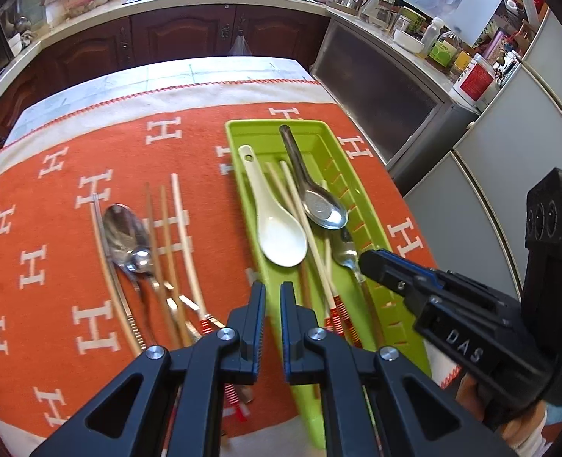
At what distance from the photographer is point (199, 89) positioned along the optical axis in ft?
0.997

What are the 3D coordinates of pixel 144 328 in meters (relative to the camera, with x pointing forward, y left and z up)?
(0.155, 0.112, -0.083)

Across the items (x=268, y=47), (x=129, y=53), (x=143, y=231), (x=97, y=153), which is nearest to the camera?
(x=143, y=231)

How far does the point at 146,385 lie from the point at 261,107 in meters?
0.344

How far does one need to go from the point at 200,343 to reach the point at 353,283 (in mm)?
175

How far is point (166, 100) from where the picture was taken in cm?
27.7

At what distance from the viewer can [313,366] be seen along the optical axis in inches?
2.70

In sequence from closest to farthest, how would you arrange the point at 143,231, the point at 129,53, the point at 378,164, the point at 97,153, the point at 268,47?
the point at 143,231 < the point at 97,153 < the point at 378,164 < the point at 129,53 < the point at 268,47

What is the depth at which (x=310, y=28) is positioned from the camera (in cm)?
67.4

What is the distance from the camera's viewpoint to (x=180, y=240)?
197mm

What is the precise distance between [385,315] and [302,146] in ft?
0.688

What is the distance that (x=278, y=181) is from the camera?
237 mm

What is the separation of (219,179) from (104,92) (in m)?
0.312

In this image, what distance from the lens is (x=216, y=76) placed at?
335 mm

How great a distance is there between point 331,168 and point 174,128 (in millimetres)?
200

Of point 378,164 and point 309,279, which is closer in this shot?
point 309,279

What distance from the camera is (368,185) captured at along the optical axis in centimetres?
28.7

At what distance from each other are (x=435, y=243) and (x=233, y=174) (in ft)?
1.973

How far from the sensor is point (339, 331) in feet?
0.622

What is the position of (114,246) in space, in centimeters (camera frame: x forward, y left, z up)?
(16.3, 14.3, -1.6)

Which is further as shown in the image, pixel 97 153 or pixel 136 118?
pixel 136 118

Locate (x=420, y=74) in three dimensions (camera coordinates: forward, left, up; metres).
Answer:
(0.433, -0.371, 0.402)

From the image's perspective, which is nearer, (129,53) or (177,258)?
(177,258)
